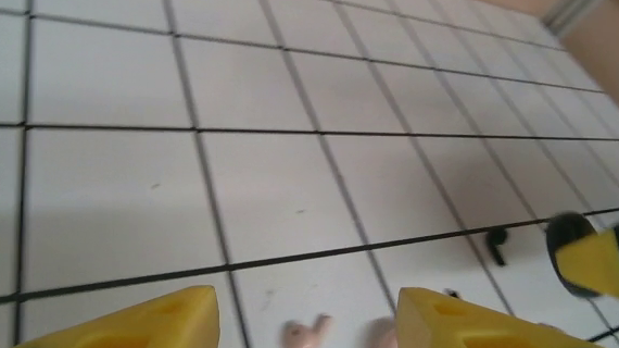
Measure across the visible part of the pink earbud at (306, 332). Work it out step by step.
Actual size ≈ 2.0 cm
Endpoints: (290, 324), (321, 341)
Apparent size = √((321 - 290)² + (341 - 324)²) = 35 px
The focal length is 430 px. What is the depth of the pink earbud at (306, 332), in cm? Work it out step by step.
Depth = focal length × actual size / apparent size = 430 × 2.0 / 35 = 24.6 cm
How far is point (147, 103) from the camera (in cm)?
29.0
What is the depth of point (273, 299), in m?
0.240
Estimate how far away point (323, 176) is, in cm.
31.5
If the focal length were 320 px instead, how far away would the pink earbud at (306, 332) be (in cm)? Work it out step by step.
Depth = focal length × actual size / apparent size = 320 × 2.0 / 35 = 18.3 cm
